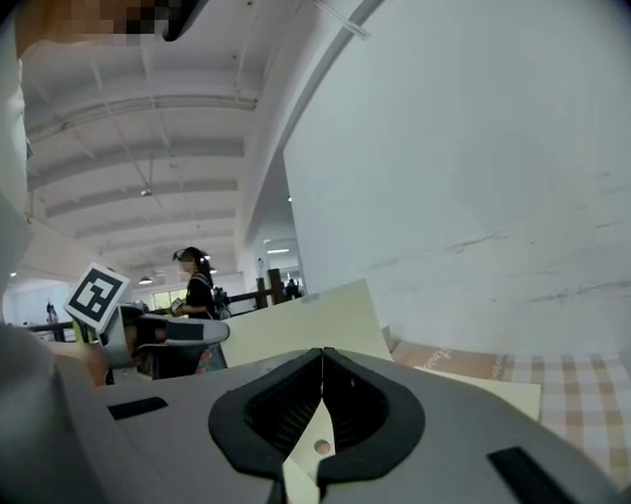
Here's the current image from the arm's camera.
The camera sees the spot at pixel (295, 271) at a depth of 195 in.
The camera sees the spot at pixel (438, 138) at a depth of 15 in.
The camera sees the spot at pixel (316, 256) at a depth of 41 in.
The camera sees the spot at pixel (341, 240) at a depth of 32 in.
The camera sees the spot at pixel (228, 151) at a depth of 114 in.
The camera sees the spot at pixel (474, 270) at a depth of 13 in.
